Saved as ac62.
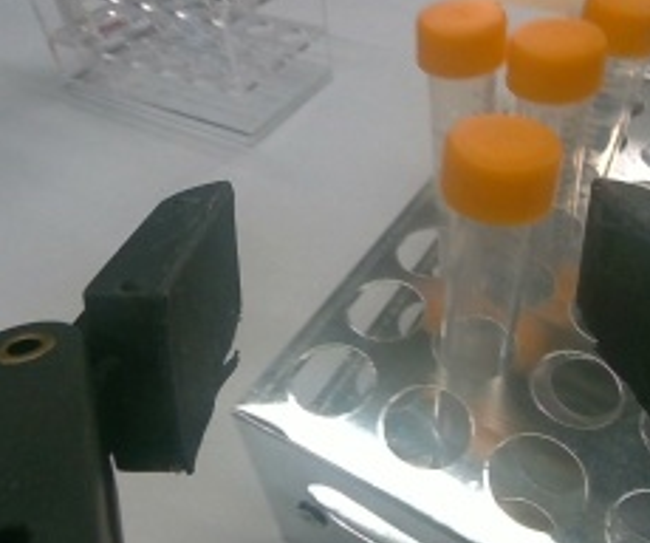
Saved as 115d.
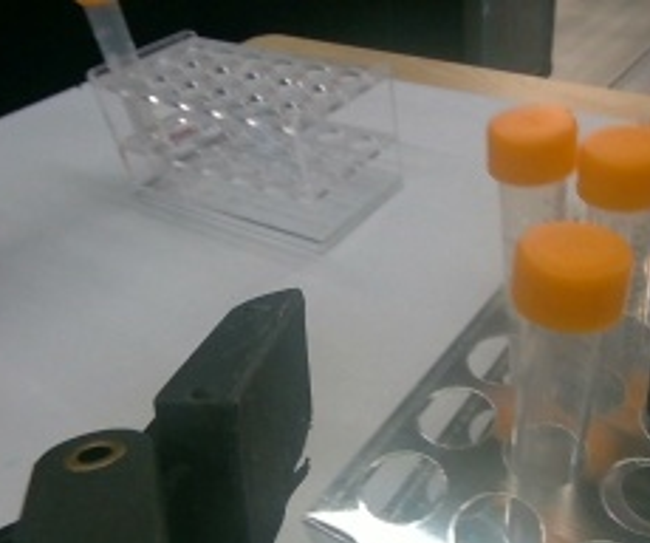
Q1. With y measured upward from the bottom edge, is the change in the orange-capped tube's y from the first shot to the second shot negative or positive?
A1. Negative.

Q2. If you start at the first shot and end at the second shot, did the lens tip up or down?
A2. Up.

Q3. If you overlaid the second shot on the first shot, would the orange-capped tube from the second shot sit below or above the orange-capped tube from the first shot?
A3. Below.

